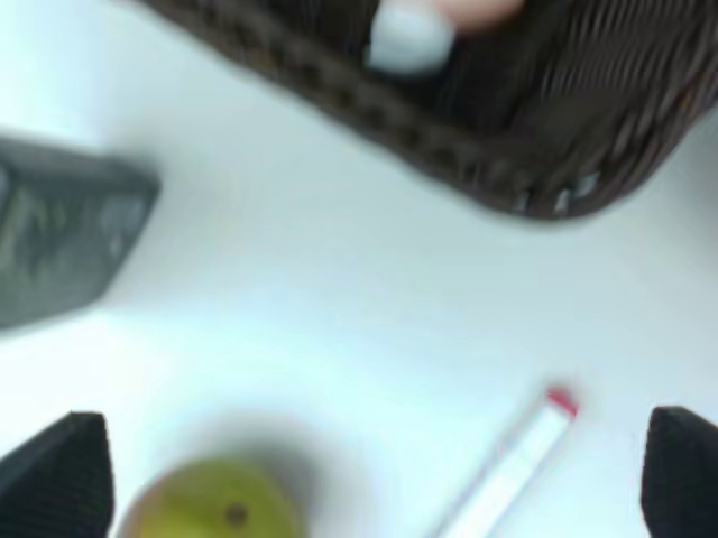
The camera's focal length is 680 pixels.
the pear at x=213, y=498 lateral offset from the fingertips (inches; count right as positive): -2.0
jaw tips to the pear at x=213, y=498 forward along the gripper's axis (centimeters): 9.4
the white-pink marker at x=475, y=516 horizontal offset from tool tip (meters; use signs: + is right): +0.046
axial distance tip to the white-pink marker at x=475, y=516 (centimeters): 11.3
